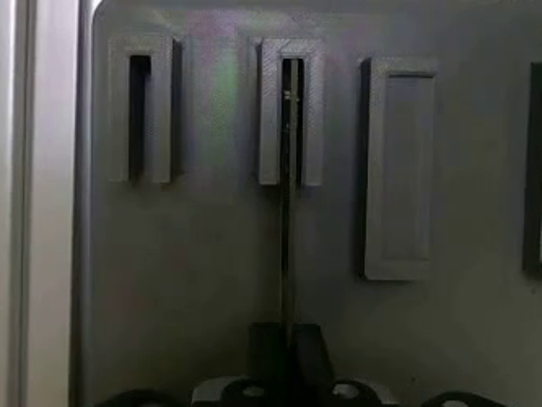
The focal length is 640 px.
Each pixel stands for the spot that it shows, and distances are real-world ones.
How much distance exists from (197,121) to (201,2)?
0.105 feet

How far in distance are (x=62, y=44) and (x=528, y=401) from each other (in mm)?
164

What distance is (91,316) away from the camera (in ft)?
0.584

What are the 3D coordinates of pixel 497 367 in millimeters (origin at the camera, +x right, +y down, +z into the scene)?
(63, 45, 186)

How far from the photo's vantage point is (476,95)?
175 mm

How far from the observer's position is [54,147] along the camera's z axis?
0.177m

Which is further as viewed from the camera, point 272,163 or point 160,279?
point 160,279

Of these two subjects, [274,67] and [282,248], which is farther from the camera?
[282,248]

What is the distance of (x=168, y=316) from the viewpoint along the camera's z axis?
0.178 m

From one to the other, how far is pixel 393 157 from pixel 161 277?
0.070 meters

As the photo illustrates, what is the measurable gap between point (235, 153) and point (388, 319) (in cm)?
6.2

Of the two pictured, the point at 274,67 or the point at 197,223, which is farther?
the point at 197,223

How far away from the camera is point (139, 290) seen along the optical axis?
17.7cm

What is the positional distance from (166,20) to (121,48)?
0.025 metres

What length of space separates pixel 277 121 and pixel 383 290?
0.060 m

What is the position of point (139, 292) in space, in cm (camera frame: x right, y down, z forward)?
(-3.6, 2.4, 17.7)

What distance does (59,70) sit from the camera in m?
0.174

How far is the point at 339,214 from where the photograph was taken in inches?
6.97

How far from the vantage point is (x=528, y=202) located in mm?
179

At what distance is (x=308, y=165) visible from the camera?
152mm

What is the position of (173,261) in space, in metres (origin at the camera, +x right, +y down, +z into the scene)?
(-0.027, 0.016, 0.176)
